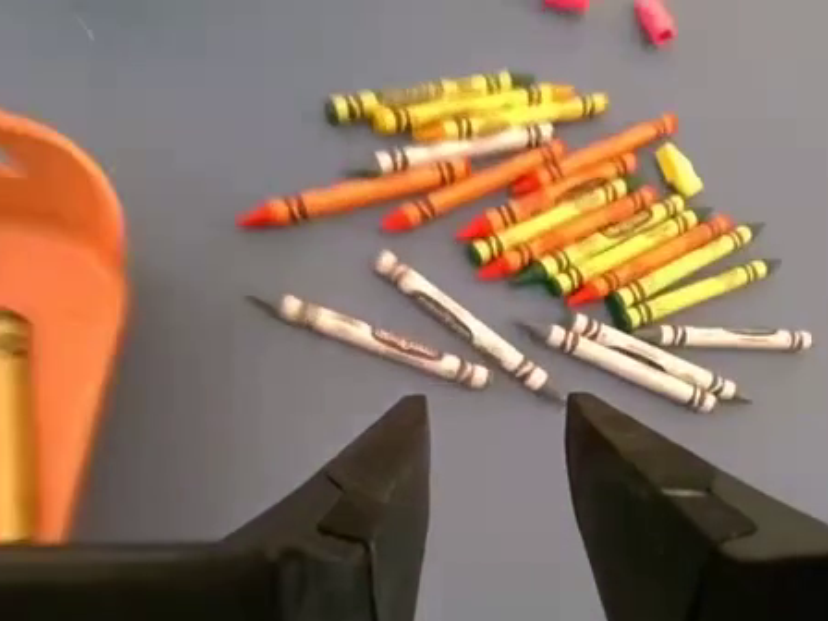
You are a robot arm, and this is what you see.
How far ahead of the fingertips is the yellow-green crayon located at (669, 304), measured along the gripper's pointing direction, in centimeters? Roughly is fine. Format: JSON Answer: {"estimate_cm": 14}
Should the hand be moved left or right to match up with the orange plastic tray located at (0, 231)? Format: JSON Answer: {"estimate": "left"}
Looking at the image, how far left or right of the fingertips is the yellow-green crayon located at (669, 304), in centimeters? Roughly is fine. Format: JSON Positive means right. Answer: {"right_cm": 8}
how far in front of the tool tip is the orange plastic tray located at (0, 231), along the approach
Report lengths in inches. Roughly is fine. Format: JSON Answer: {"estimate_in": 4}
